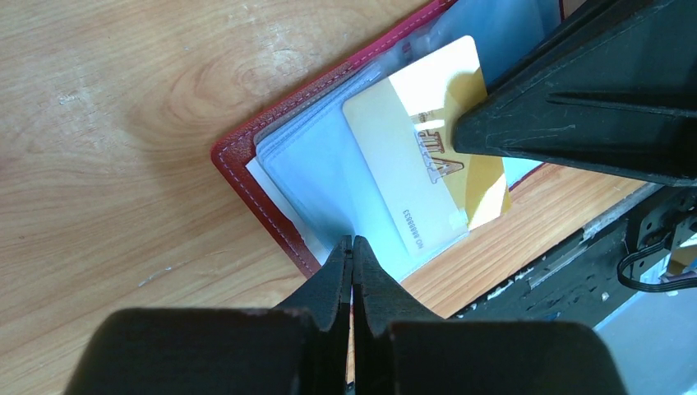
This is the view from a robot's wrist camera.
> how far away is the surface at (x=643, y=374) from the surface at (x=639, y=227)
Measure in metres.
0.299
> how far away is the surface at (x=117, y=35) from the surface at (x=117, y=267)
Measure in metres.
0.074
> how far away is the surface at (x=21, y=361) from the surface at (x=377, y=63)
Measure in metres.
0.161
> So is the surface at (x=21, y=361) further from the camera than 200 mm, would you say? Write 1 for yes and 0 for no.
0
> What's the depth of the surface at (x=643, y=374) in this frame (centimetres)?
43.6
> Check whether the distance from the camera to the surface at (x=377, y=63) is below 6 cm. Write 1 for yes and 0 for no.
0
